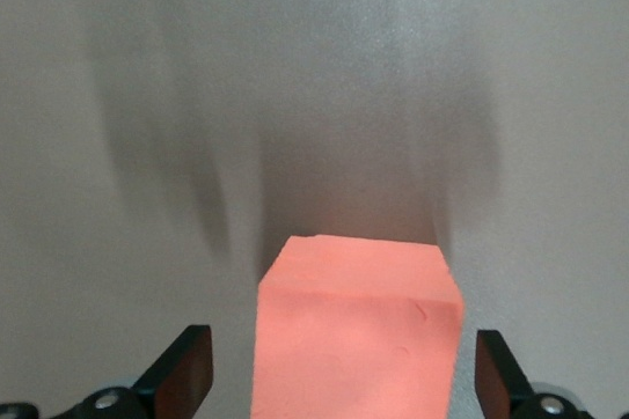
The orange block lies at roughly 14 centimeters from the camera.
